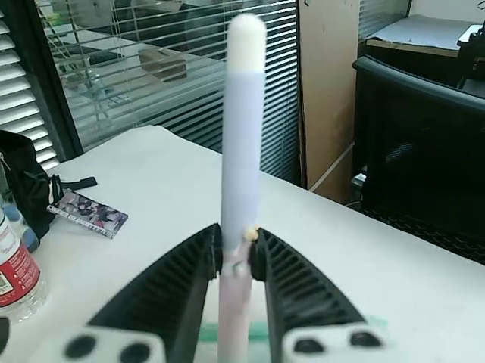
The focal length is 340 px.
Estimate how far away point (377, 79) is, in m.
0.487
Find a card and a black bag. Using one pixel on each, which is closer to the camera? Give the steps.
Card: at (87, 212), depth: about 49.7 cm
Black bag: at (19, 182), depth: about 42.3 cm
Depths: 42.3 < 49.7
Closer to the camera: black bag
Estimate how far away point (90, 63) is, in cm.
66.0
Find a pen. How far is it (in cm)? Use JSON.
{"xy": [242, 122], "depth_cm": 11.7}
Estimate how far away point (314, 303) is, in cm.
9.2
